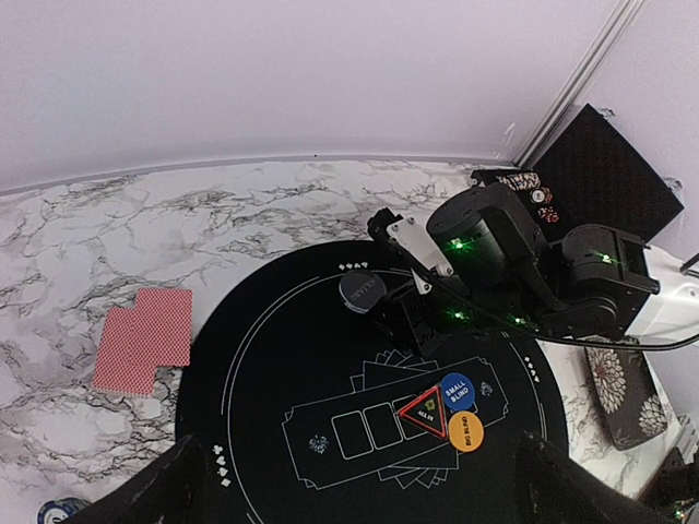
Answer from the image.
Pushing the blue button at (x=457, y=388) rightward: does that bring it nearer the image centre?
No
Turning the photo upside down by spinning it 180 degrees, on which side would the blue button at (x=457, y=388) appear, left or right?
Left
